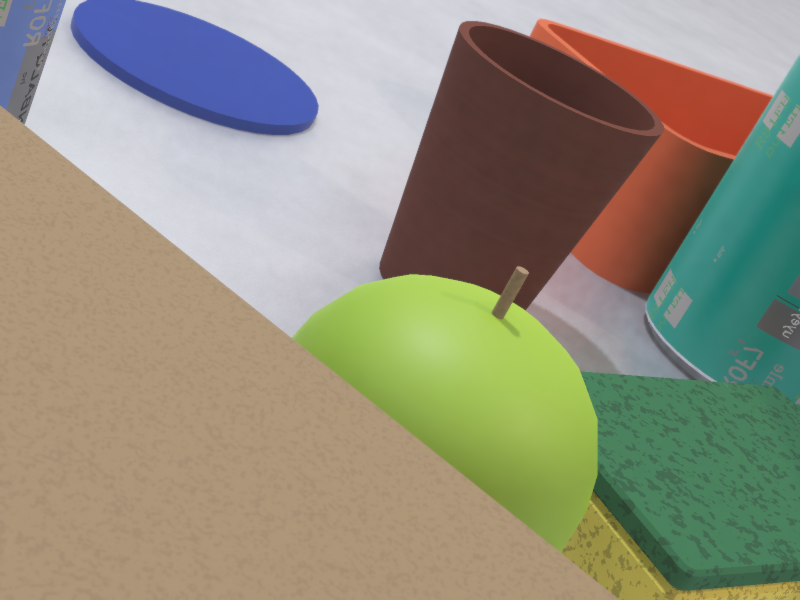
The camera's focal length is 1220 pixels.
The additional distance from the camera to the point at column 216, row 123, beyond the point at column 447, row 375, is 20.4 cm.
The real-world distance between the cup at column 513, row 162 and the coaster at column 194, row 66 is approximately 16.0 cm.
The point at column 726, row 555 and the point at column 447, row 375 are 8.8 cm apart.
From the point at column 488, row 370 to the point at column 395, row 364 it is 1.6 cm.
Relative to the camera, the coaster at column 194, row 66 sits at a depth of 43.9 cm.
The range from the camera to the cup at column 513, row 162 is 32.7 cm.
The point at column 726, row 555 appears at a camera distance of 25.7 cm.
